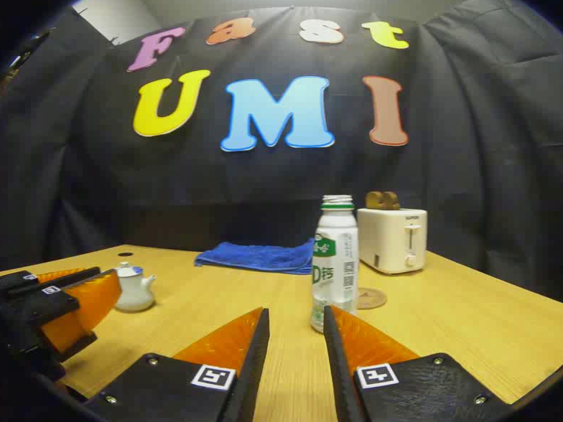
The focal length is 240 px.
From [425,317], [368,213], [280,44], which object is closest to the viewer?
[425,317]

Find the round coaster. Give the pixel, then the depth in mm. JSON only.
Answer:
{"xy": [370, 298], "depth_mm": 363}

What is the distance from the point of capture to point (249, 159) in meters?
0.687

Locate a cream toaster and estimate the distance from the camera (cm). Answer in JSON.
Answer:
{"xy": [392, 240], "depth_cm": 46.1}

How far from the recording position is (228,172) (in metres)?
0.697

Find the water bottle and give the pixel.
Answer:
(335, 263)

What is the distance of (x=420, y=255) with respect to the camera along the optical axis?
1.488 feet

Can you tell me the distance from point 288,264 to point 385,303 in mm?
277

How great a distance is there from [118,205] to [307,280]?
0.757 metres

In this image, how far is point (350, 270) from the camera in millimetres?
261

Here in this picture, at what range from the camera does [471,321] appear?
211 millimetres

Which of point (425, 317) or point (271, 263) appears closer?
point (425, 317)

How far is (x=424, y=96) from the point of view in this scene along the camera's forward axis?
64.3cm

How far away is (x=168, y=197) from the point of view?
0.721 metres

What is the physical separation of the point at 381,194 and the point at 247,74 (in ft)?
2.161

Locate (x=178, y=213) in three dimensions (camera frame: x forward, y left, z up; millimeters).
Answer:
(729, 354, -10)

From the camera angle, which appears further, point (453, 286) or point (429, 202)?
point (429, 202)

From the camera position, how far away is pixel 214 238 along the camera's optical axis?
28.84 inches

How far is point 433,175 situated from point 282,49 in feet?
2.561

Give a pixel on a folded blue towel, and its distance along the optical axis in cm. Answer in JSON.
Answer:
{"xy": [259, 257], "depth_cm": 60.1}

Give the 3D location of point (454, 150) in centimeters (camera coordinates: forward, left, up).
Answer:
(62.8, -62.6, 25.3)
